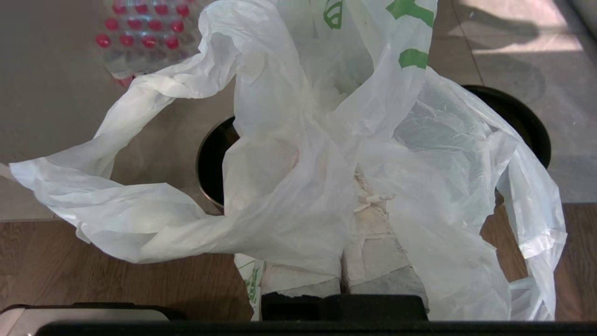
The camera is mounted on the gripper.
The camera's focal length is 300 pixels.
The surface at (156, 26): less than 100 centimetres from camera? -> Yes.
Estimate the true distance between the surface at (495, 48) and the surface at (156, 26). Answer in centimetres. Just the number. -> 107.5
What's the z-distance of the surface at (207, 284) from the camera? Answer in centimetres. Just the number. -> 69.3
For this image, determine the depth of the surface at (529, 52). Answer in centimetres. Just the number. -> 100.5
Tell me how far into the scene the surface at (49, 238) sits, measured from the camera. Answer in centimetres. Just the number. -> 75.2
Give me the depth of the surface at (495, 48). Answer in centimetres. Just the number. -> 101.5
